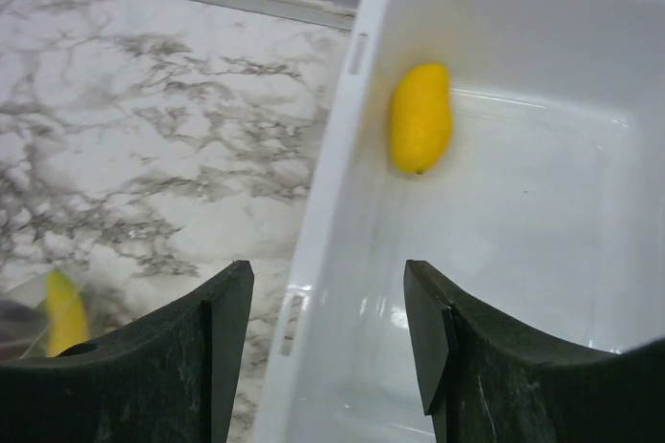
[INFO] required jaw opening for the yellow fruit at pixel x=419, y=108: 6 centimetres
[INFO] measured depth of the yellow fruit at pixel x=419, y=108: 40 centimetres
